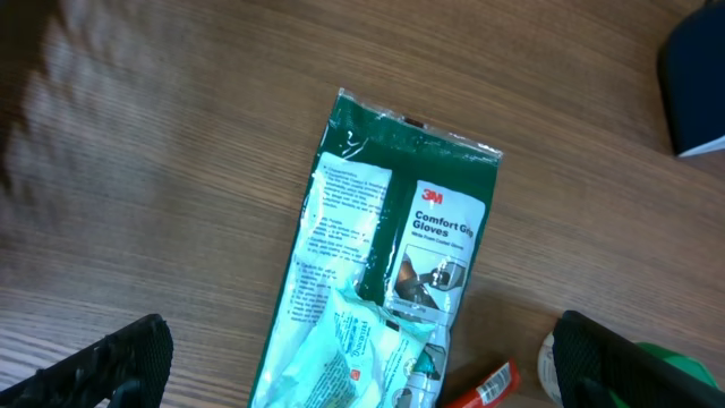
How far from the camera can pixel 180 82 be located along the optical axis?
9.90 inches

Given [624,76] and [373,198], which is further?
[624,76]

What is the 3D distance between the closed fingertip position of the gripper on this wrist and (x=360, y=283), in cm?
15.8

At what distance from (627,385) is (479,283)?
221mm

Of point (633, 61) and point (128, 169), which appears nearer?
point (128, 169)

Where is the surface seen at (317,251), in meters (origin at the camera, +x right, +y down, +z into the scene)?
(-0.031, 0.031, 0.246)

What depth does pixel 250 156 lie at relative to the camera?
25.7 cm

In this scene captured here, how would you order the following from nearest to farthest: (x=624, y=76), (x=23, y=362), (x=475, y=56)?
1. (x=23, y=362)
2. (x=475, y=56)
3. (x=624, y=76)

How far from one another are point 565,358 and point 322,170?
193mm

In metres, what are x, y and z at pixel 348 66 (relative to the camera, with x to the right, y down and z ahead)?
(-0.012, -0.104, 0.276)

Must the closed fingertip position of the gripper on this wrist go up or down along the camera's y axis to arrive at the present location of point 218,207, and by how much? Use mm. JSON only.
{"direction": "up", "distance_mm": 32}

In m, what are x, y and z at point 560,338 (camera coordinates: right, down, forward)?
(0.048, 0.033, 0.089)

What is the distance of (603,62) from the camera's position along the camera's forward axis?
322 mm

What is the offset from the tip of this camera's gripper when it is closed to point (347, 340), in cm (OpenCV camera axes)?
(-0.9, 4.6, 12.1)

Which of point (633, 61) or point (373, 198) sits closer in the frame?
point (373, 198)

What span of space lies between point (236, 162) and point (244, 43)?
8.7 cm

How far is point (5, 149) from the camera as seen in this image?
22.8 cm

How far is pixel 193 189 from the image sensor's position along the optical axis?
24.8 centimetres

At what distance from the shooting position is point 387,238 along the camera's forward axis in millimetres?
256

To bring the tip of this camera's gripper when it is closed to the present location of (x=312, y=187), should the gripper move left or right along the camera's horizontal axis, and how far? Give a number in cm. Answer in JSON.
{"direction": "left", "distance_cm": 3.5}

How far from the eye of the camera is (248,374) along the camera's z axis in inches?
9.67

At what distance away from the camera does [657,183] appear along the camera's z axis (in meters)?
0.32

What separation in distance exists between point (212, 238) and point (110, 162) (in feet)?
0.27

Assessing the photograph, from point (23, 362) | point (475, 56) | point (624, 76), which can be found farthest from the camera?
point (624, 76)

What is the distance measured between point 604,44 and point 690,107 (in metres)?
0.09

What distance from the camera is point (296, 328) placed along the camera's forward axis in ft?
0.78

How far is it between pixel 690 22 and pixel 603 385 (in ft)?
1.21
